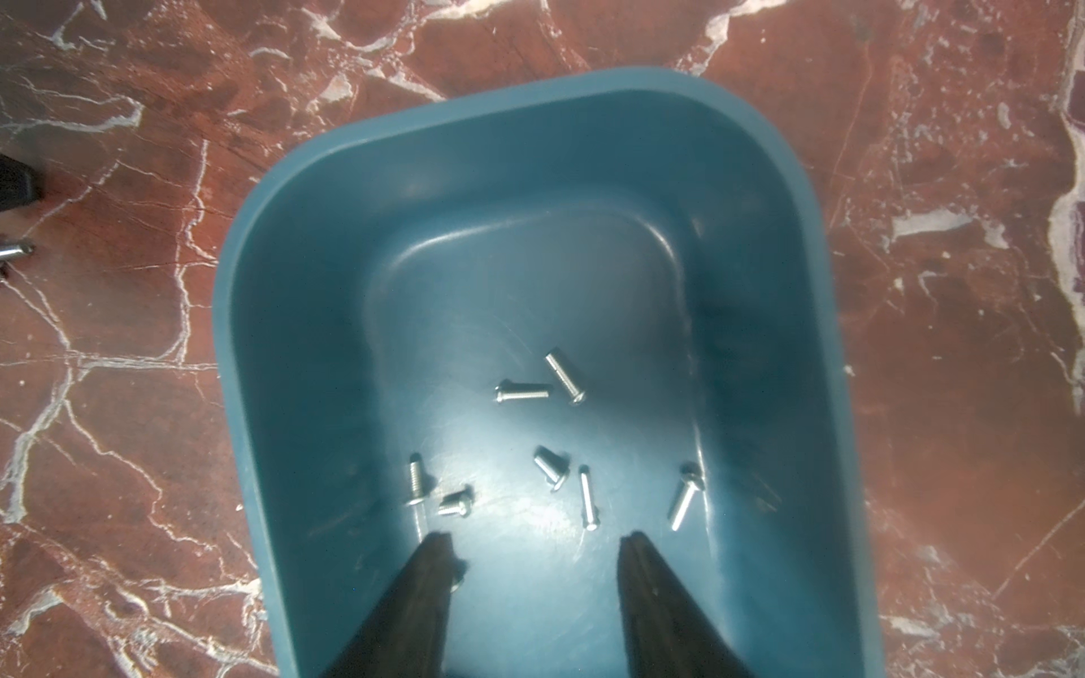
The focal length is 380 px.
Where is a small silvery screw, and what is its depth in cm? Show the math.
Position in the image: (574, 389)
Endpoints: (551, 351), (580, 402)
Span in the image = sqrt((580 - 551)^2 + (402 - 351)^2) = 59 px
Actual span ≈ 2.4 cm
Distance = focal length * actual span / span in the image = 380 * 2.4 / 59 = 15.5 cm
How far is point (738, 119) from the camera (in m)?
0.10
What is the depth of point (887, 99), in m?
0.16
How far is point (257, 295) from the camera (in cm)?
10.9
